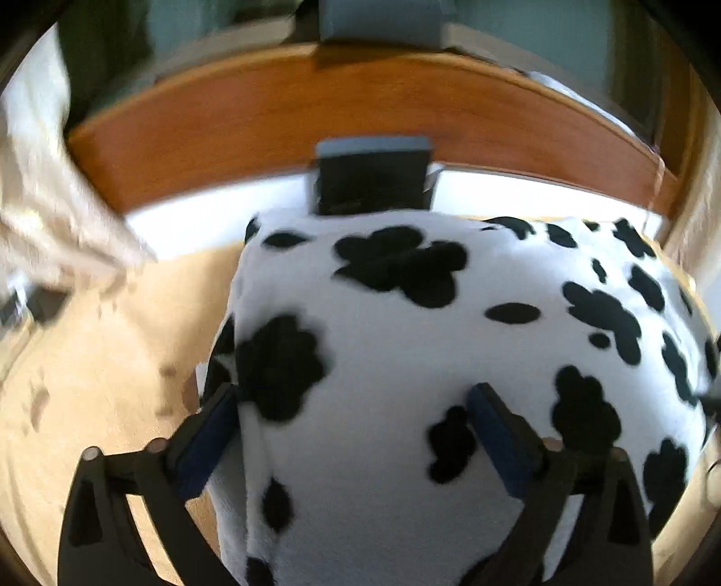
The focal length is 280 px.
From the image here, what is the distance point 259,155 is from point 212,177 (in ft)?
0.164

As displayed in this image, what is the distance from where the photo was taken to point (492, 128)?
0.209 metres

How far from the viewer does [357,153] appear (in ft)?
0.649

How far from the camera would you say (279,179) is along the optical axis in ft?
0.746

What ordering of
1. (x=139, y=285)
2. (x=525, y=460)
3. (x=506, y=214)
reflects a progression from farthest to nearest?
(x=506, y=214) > (x=139, y=285) > (x=525, y=460)

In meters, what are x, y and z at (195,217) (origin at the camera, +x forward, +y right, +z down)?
(0.235, -0.162, -0.089)

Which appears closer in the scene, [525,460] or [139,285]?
[525,460]

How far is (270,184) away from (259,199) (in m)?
0.019

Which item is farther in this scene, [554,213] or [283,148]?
[554,213]

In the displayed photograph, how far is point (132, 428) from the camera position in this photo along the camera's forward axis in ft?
0.415

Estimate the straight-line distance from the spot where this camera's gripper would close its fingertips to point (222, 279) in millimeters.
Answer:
155

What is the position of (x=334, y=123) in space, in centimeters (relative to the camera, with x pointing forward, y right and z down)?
(19.6, -1.9, -15.2)

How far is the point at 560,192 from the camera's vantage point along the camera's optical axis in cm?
27.8

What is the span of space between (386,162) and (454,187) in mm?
96

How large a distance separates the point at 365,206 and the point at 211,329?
162 mm

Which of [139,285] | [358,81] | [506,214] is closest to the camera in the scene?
[358,81]

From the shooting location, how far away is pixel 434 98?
186mm

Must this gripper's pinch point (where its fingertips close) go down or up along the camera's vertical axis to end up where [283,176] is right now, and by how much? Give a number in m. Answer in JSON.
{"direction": "up", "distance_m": 0.152}

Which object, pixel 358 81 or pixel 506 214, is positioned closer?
pixel 358 81

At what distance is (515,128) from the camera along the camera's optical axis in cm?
20.9

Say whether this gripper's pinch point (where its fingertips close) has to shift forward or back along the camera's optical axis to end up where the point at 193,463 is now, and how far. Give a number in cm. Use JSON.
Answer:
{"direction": "back", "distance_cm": 6.5}

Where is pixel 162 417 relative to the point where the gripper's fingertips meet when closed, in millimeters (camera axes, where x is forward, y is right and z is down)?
(5, -124, 37)

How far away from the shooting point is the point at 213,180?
21.2 centimetres

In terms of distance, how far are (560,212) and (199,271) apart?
1.492 ft

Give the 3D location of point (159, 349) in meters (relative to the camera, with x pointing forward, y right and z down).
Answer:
(0.169, -0.148, 0.033)

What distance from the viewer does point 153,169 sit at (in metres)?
0.183

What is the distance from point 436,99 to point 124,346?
0.337 metres
